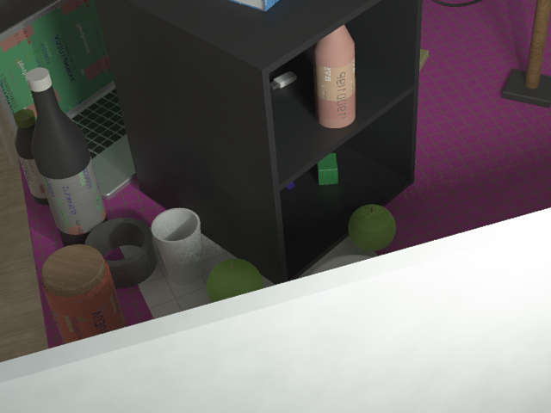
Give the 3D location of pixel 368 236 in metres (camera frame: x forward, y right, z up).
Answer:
(1.288, 0.132, -0.042)

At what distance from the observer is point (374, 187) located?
4.634ft

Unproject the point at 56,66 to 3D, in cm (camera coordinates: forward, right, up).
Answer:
(155.0, -37.2, 23.8)

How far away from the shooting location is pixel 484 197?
139.8 centimetres

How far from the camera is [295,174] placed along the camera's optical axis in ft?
3.86

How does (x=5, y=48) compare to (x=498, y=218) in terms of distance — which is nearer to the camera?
(x=498, y=218)

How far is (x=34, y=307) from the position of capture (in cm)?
226.6

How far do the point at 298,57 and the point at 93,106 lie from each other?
44.1 centimetres

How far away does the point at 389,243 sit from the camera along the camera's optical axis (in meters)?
1.31

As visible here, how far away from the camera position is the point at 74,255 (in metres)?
1.16

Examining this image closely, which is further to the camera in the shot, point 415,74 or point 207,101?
point 415,74

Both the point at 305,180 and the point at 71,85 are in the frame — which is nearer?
the point at 305,180

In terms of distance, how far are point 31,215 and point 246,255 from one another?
372mm

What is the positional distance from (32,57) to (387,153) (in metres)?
0.61

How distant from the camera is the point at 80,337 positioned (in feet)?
3.86

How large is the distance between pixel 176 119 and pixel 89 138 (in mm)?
364

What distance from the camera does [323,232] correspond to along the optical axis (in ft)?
4.43
